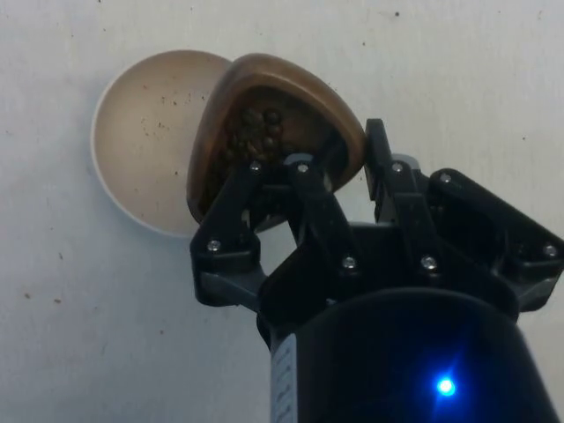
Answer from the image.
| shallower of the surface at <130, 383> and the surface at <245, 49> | surface at <245, 49> |
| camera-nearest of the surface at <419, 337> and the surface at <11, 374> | surface at <419, 337> |
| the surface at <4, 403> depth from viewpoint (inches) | 17.5 |
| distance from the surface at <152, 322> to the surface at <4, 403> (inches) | 5.6 |
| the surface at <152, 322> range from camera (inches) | 17.1 |
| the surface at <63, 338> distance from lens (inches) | 17.0 |
